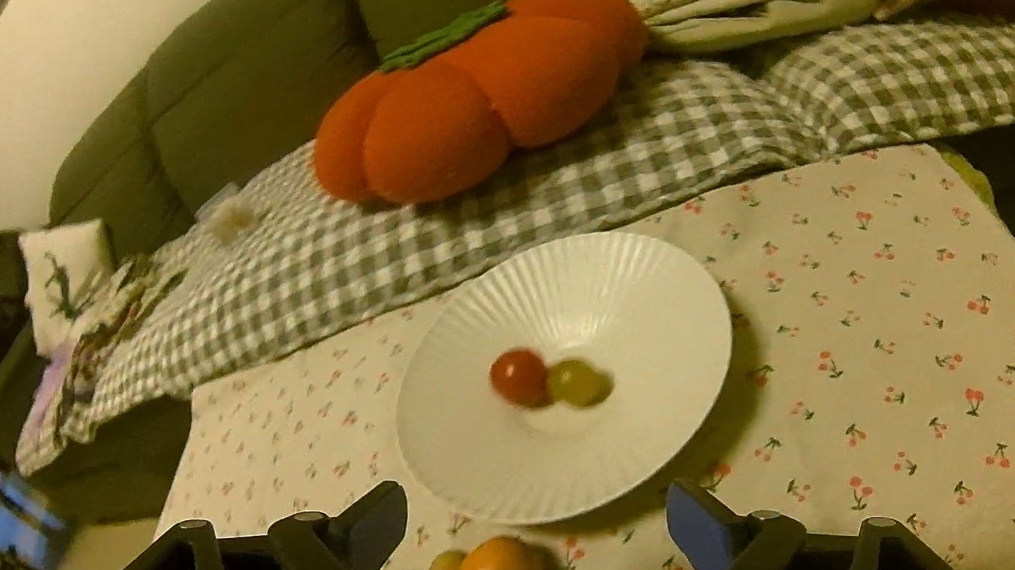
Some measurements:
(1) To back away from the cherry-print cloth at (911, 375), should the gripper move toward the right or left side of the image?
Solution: left
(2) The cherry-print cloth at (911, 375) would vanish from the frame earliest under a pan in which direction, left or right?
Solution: left
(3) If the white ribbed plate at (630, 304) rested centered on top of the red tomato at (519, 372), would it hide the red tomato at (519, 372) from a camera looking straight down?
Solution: yes
